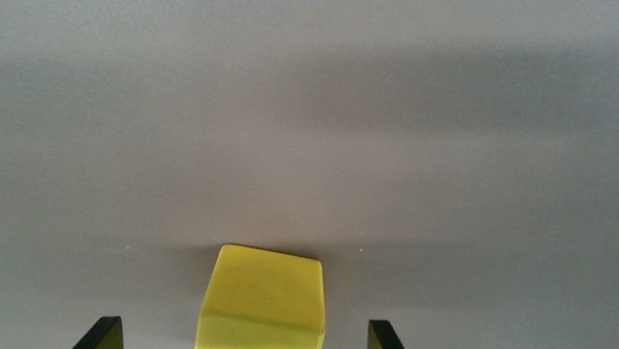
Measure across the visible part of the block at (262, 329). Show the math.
Physical size ≈ 4.8 cm
Edge pixels: (199, 319), (323, 340)
Apparent size = sqrt((323 - 199)^2 + (340 - 319)^2) = 126 px
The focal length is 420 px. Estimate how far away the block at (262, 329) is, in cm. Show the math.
Depth = focal length * physical size / apparent size = 420 * 4.8 / 126 = 16.0 cm
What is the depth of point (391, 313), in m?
0.212
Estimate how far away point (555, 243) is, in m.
0.190
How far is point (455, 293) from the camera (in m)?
0.204
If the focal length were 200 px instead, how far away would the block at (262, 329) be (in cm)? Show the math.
Depth = focal length * physical size / apparent size = 200 * 4.8 / 126 = 7.6 cm
